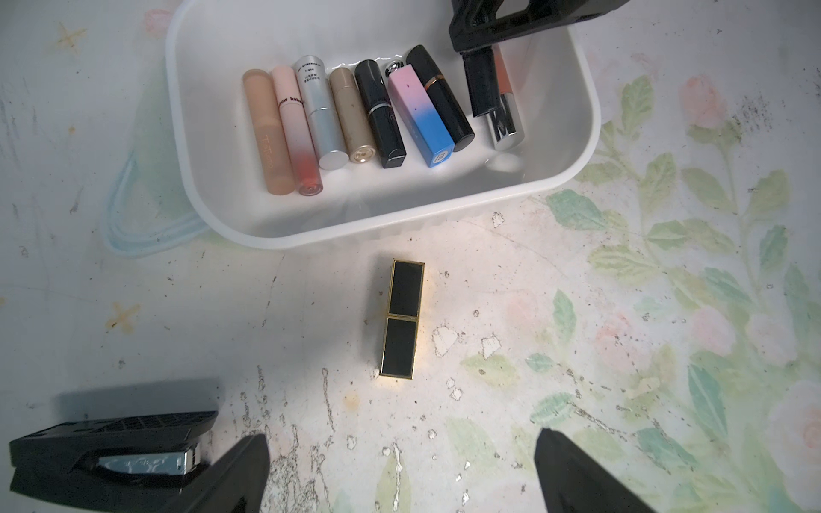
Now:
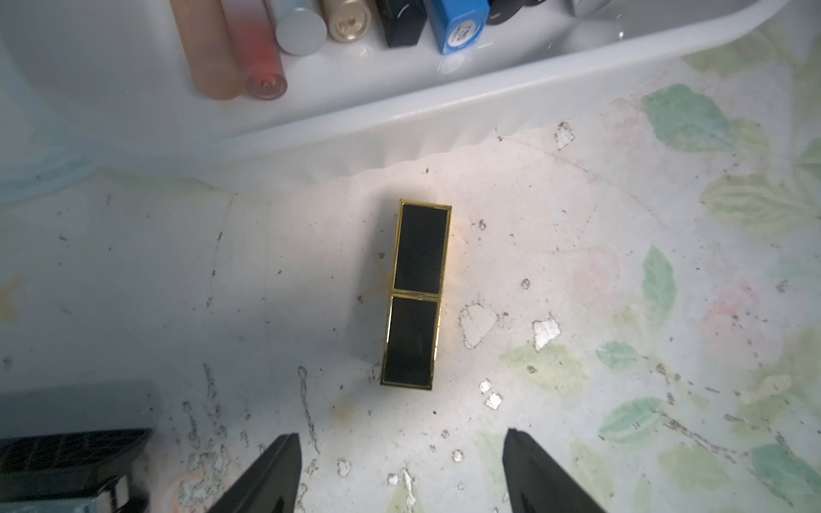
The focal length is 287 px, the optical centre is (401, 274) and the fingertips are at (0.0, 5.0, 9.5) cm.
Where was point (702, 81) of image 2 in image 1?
[582, 187]
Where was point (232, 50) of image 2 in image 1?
[292, 170]
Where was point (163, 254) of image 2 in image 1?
[236, 290]
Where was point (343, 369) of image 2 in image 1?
[353, 370]
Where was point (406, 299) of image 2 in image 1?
[396, 320]
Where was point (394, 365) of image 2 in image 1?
[388, 363]
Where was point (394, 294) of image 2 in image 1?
[389, 317]
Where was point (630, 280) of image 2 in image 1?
[545, 311]
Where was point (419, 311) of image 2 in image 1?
[405, 327]
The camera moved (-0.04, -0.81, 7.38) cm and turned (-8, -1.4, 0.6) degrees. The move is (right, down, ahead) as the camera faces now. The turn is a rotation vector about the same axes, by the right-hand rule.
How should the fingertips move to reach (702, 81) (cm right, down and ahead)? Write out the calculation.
Same point in image 1: (582, 187)
Lens distortion: small
Without the rotation = (582, 187) rotated by (8, 1.4, -0.6) degrees = (601, 137)
Disparity in x = 601 - 702 = -101 px
Pixels from centre = 601 - 401 = 200 px
Depth = (focal length * move right - pixels from centre * move ahead) / disparity = (287 * (-0.04) - 200 * 7.38) / (-101) = (-11.48 - 1476) / (-101) = -1487.48 / (-101) = 14.7 cm
Right of the camera: about 15.4 cm
Down from the camera: about -9.2 cm
From the fingertips = (right, down, depth) - fingertips = (15.4, -9.2, 14.7) - (0.0, 5.0, 9.5) = (15.4, -14.2, 5.2) cm
Between the fingers? no
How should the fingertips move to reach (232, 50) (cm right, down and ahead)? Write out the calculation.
Same point in image 1: (292, 170)
Lens distortion: small
Without the rotation = (292, 170) rotated by (8, 1.4, -0.6) degrees = (292, 124)
Disparity in y = 124 - 50 = 74 px
Pixels from centre = 124 - 274 = -150 px
Depth = (focal length * move down - pixels from centre * move ahead) / disparity = (287 * (-0.81) - (-150) * 7.38) / 74 = (-232.47 - (-1107)) / 74 = 874.53 / 74 = 11.8 cm
Right of the camera: about -6.9 cm
Down from the camera: about -8.6 cm
From the fingertips = (right, down, depth) - fingertips = (-6.9, -8.6, 11.8) - (0.0, 5.0, 9.5) = (-6.9, -13.6, 2.3) cm
Between the fingers? no
